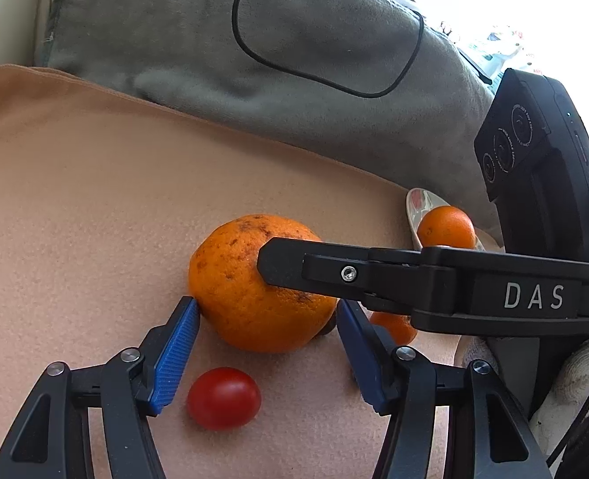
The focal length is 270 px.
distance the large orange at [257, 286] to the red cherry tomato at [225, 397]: 5.0cm
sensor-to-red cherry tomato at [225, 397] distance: 9.6cm
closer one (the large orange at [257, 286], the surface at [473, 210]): the large orange at [257, 286]
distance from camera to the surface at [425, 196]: 32.1cm
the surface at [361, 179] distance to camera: 28.9cm
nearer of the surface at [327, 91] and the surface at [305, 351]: the surface at [305, 351]
